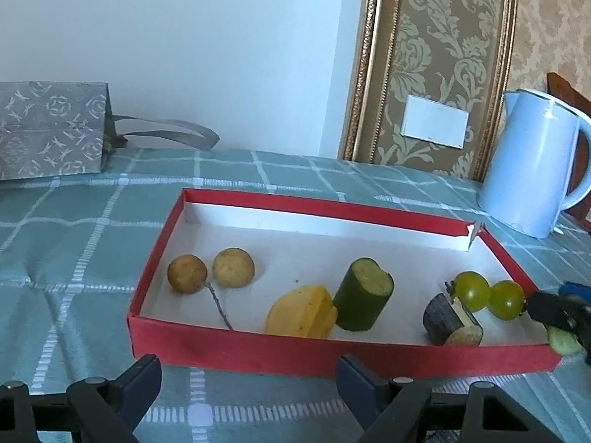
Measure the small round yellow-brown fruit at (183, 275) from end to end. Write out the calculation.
Physical size ≈ 2.6 cm
Endpoints: (170, 284), (203, 263)
Size in pixels = √((203 - 170)² + (284 - 263)²) = 39 px
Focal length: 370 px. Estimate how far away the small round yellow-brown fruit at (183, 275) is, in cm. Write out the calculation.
Distance from the camera = focal length · physical size / size in pixels = 370 · 2.6 / 39 = 24.7 cm
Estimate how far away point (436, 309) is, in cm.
23.3
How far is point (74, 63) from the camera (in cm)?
59.2
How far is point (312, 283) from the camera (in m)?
0.285
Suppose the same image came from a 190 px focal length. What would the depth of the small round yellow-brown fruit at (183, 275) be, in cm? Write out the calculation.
Distance from the camera = focal length · physical size / size in pixels = 190 · 2.6 / 39 = 12.7 cm
